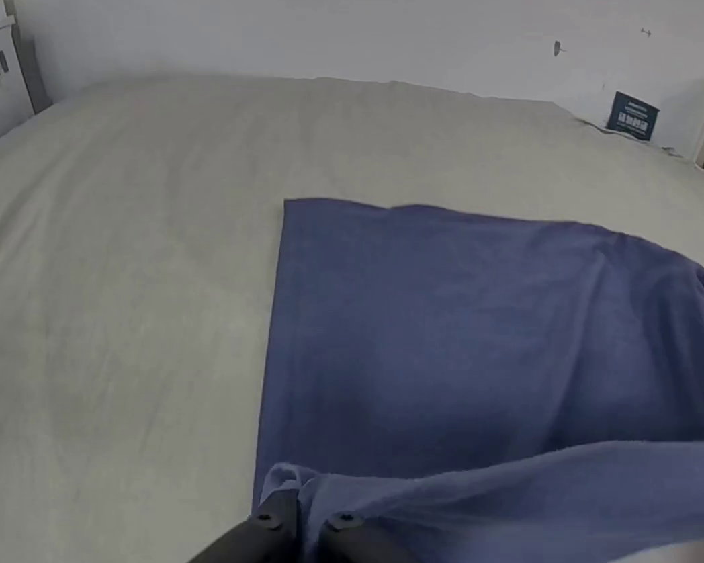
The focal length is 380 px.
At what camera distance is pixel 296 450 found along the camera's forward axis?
21.6cm

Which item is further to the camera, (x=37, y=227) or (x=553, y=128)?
(x=553, y=128)

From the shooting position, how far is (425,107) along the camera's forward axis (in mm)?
729

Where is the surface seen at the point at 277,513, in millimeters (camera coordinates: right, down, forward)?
(-19, 60, 85)

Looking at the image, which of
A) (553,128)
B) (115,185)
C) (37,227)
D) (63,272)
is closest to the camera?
(63,272)

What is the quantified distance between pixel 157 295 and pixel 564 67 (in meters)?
1.15

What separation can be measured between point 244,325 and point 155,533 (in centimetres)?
16.3

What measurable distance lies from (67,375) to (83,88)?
4.054 ft

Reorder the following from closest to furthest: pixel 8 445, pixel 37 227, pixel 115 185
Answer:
pixel 8 445 < pixel 37 227 < pixel 115 185

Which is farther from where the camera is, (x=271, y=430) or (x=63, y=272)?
(x=63, y=272)

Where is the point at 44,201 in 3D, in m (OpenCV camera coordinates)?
(-0.411, -0.125, 0.399)

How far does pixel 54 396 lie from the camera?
216 mm

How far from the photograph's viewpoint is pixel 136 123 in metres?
0.60

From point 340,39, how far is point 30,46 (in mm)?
1054

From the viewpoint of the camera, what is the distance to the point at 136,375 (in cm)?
24.0

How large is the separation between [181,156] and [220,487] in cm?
45.3

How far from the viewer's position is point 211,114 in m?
0.63

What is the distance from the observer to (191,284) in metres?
0.31

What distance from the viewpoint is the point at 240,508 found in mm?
186

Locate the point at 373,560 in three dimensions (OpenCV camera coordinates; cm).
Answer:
(0.6, 5.8, 6.6)

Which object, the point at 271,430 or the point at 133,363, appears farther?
the point at 133,363

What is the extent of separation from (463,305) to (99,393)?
0.976ft

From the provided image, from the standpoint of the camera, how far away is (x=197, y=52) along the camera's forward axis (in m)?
0.93
